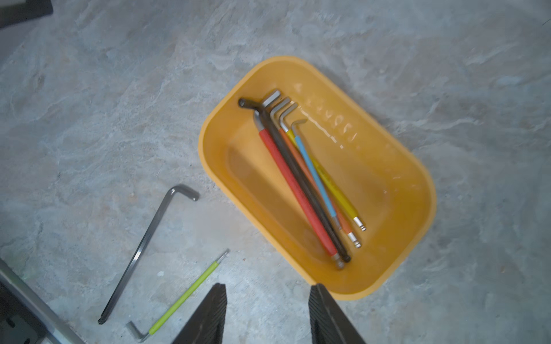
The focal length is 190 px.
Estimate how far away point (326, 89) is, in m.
0.224
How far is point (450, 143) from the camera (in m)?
0.268
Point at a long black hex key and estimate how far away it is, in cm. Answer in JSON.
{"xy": [139, 252], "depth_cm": 27.5}
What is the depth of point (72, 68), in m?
0.323
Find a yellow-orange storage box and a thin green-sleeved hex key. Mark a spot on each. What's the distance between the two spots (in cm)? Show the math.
Yellow-orange storage box: pixel (208, 155), depth ≈ 23.0 cm
Thin green-sleeved hex key: pixel (184, 297), depth ≈ 26.1 cm
Offset across the image ≈ 18.0 cm
Depth offset = 26.1 - 23.0 = 3.1 cm
Total distance = sqrt(offset across the image^2 + depth offset^2) = sqrt(18.0^2 + 3.1^2) = 18.3 cm
